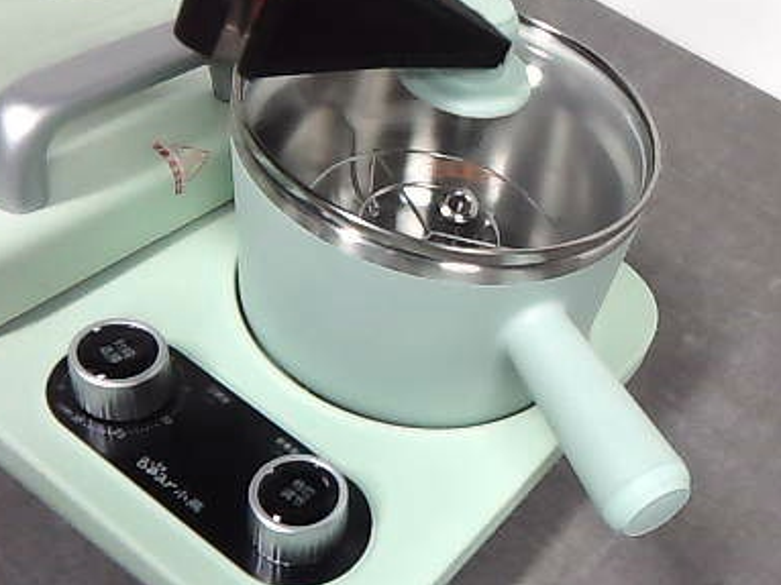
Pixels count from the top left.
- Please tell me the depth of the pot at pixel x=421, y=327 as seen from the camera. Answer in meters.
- 0.317 m
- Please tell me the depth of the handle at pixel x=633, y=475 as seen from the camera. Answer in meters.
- 0.285 m
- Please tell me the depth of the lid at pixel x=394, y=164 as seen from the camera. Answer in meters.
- 0.388 m
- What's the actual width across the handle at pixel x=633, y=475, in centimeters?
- 2.7 cm
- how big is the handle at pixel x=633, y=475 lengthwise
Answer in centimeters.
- 8.7 cm
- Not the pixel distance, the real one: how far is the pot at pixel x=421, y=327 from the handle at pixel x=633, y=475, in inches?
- 3.6 in
